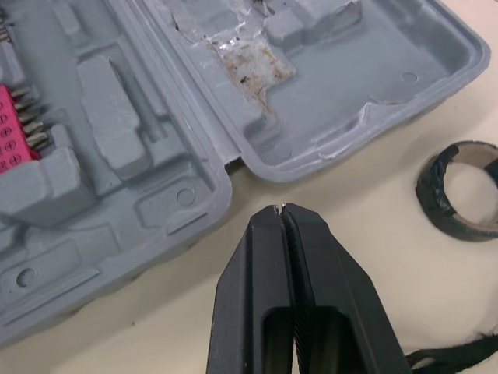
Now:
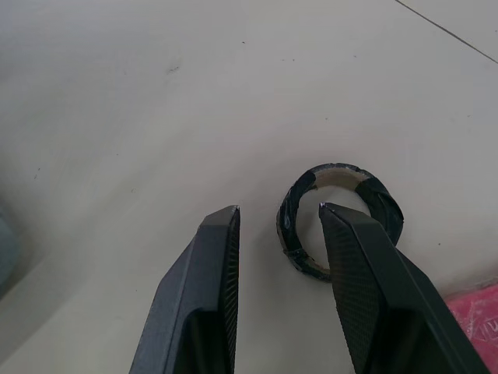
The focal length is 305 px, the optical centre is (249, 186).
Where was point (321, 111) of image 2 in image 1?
[458, 98]
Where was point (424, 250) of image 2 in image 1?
out of view
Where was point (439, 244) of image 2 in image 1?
out of view
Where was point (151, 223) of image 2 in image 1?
[319, 173]
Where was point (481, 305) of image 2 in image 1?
out of view
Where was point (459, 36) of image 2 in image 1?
out of view
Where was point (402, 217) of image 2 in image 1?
out of view
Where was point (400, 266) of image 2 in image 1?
on the gripper
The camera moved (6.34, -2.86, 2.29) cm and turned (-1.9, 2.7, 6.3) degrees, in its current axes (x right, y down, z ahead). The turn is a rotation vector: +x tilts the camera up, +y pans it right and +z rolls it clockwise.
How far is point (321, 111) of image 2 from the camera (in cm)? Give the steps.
Match in image 1: (458, 98)
Lens distortion: small
Without the rotation = (458, 98) rotated by (1.9, -2.7, -6.3) degrees = (429, 68)
Parallax in x = 429 - 321 = 108 px
Pixels from centre = 429 - 249 = 180 px
Depth = (focal length * move right - pixels from centre * move ahead) / parallax = (305 * 6.34 - 180 * 2.29) / 108 = (1933.7 - 412.2) / 108 = 1521.5 / 108 = 14.1 cm
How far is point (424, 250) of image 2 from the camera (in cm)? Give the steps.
Match in image 1: out of view, so can't triangulate
Estimated depth ~ 11.1 cm
